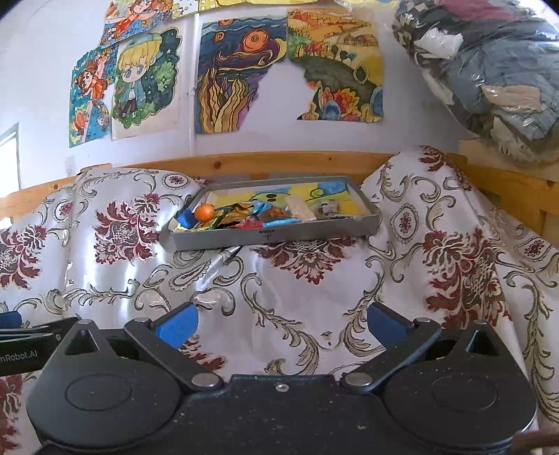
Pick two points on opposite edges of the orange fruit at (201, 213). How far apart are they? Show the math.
Physical size ≈ 4.0 cm
Edge pixels: (195, 217), (214, 208)
Apparent size = √((214 − 195)² + (217 − 208)²) = 21 px
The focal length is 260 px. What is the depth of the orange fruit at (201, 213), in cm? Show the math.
Depth = focal length × physical size ÷ apparent size = 260 × 4.0 ÷ 21 = 49.5 cm
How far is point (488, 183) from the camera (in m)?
0.445
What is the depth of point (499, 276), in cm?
20.3
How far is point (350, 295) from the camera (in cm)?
33.6
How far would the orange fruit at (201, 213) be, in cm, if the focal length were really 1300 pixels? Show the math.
Depth = focal length × physical size ÷ apparent size = 1300 × 4.0 ÷ 21 = 247.6 cm
